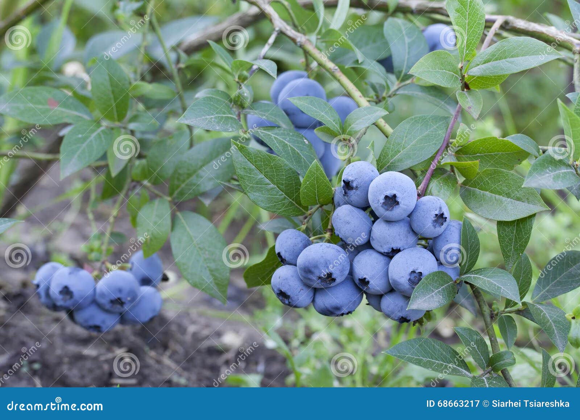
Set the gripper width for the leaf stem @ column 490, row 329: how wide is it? Around 3 mm
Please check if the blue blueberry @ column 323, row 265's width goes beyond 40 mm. No
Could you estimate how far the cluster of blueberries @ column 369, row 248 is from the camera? Around 224 mm
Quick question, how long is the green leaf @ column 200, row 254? Around 39 mm
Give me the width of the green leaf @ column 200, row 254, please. Around 21 mm
